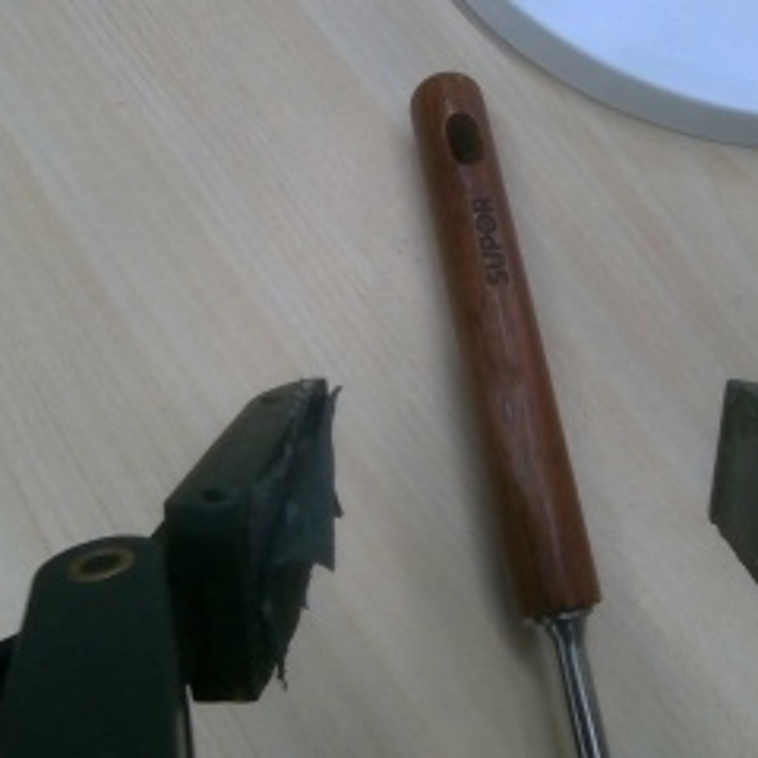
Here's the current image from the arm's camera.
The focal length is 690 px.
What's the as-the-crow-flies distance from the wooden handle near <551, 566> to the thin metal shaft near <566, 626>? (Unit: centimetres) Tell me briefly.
~1.1 cm
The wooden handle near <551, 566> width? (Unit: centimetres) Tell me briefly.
About 1.6 cm, judging by the image.
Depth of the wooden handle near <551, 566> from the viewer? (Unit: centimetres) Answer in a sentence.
Its depth is about 12.7 cm.
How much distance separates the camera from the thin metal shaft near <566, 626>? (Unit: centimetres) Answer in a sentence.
I'd say 12.7 cm.
